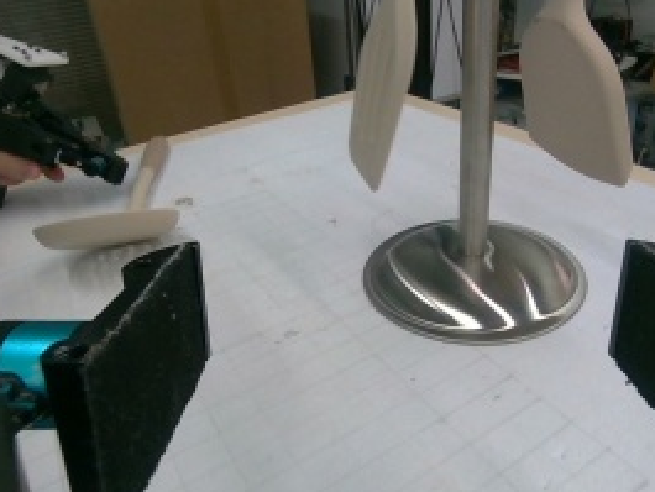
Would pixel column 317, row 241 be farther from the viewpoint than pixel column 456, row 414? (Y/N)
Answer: Y
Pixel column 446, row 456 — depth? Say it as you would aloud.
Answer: Two hundred forty-four millimetres
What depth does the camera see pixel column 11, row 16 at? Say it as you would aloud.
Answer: Two thousand two hundred thirty-three millimetres
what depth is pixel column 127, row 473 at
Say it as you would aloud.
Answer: Seventy-three millimetres
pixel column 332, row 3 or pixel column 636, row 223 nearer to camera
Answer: Pixel column 636, row 223
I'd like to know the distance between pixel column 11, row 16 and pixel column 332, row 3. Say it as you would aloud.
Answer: One thousand three hundred four millimetres
